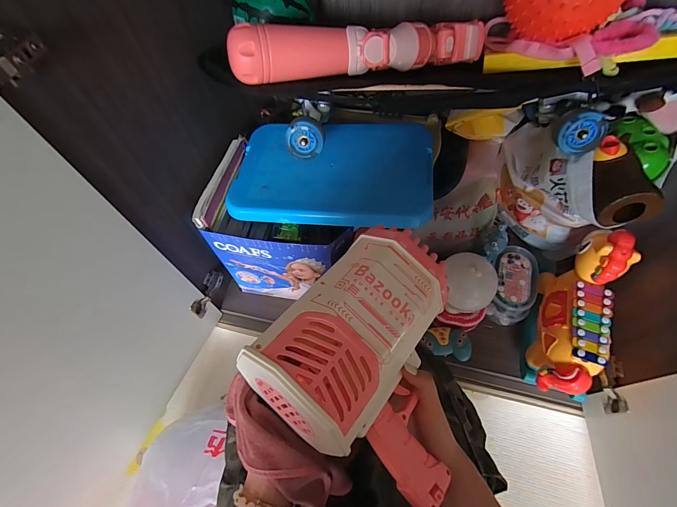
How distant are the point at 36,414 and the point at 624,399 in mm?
923

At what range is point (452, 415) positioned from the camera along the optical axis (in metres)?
0.398

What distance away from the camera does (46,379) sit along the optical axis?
0.490 meters

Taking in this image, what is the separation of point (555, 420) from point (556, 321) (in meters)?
0.244

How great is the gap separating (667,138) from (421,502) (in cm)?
64.7

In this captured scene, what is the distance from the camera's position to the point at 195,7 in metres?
0.544

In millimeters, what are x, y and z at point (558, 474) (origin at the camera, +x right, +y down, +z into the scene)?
(433, 435, 657)

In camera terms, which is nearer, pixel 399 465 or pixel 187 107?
pixel 399 465

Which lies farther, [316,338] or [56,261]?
[56,261]

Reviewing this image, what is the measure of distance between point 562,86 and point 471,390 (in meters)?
0.592

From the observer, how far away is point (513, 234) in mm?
786

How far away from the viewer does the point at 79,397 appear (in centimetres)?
54.8

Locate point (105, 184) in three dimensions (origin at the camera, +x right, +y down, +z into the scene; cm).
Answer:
(-30.6, -9.0, 43.7)

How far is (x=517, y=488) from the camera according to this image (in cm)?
66.0

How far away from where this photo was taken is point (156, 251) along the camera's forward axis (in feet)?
1.830

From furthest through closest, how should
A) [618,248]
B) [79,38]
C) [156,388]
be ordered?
1. [156,388]
2. [618,248]
3. [79,38]

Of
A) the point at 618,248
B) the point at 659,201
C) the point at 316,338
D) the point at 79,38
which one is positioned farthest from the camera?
the point at 618,248

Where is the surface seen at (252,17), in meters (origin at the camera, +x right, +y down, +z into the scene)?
(-0.145, -0.398, 0.563)

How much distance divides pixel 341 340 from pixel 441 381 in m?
0.199

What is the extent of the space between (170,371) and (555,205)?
2.725 feet

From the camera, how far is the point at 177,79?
0.527 m

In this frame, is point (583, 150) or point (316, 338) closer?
point (316, 338)

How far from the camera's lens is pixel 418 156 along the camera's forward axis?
61.6cm
